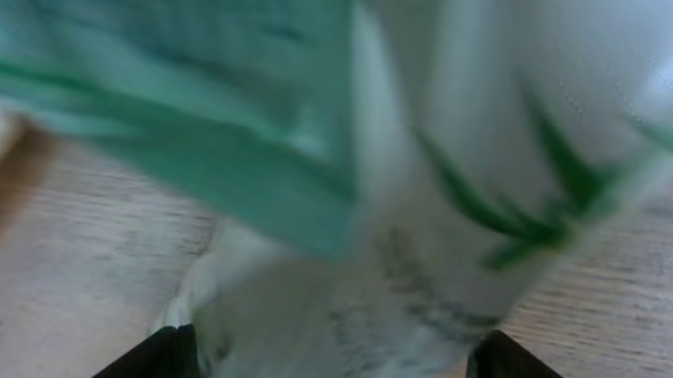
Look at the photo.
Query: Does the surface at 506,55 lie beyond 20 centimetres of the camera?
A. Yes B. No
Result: B.
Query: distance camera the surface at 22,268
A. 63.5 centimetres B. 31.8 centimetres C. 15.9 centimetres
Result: C.
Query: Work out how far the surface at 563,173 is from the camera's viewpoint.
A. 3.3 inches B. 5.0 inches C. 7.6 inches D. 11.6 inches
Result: A.
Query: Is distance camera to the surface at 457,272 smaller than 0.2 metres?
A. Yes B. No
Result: A.
